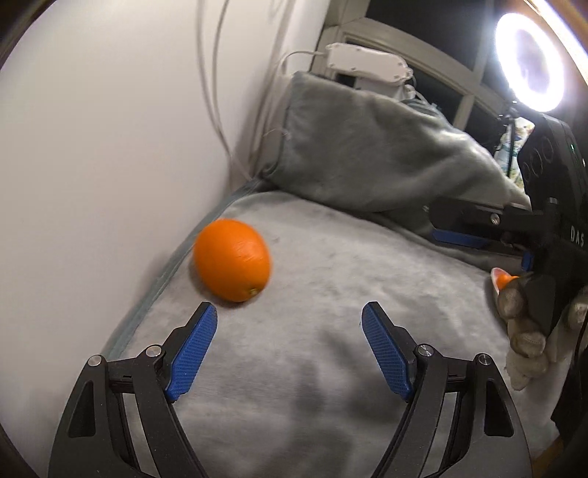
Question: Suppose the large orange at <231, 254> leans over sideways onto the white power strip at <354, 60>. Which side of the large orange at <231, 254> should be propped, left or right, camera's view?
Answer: Right.

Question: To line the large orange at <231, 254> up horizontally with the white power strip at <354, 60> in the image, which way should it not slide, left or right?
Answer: Left.

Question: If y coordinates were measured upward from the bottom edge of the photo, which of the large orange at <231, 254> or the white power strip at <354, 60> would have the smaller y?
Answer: The large orange.

